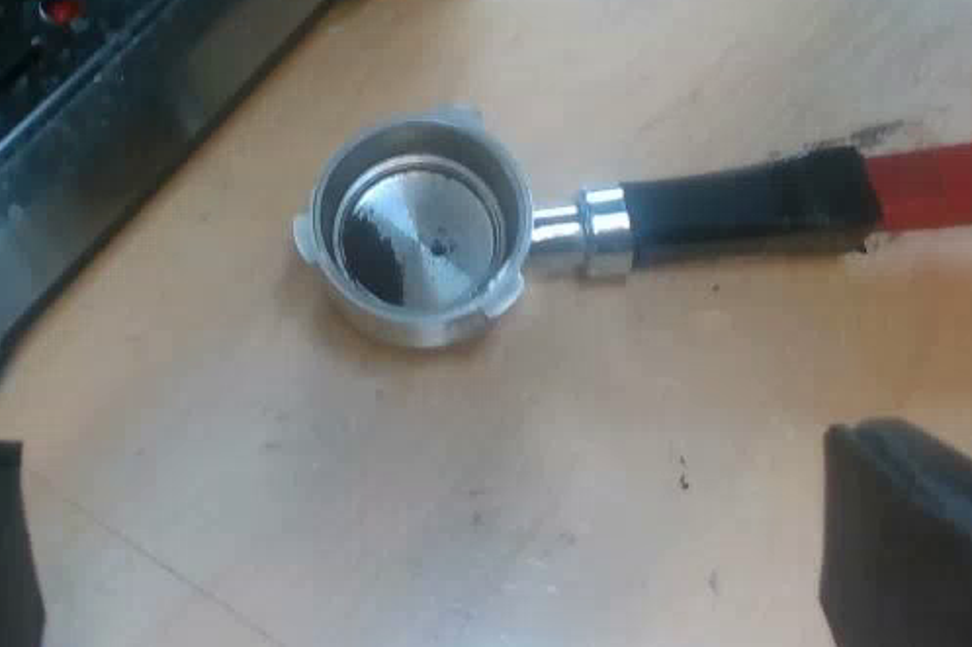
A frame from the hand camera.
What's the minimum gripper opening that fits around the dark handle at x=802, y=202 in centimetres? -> about 2.4 centimeters
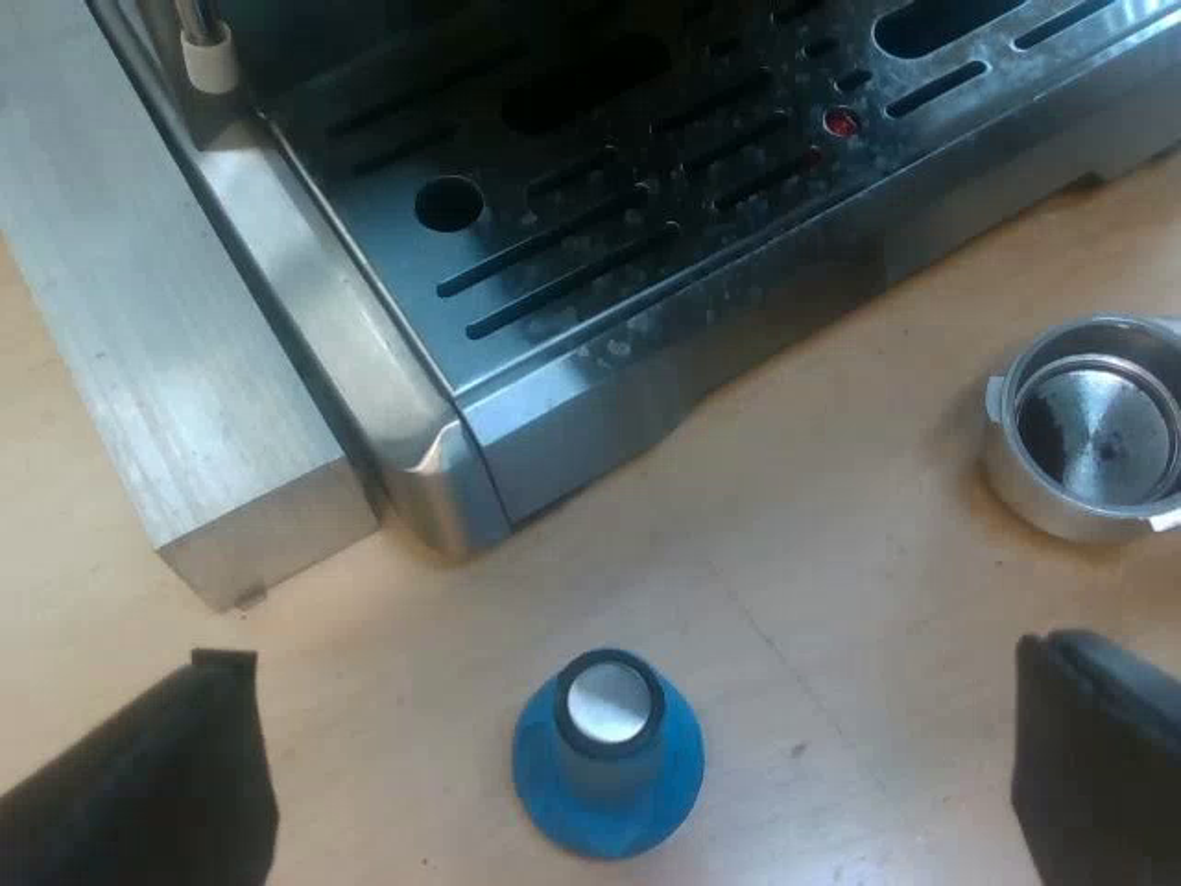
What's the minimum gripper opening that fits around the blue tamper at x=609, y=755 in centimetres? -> about 4.9 centimeters
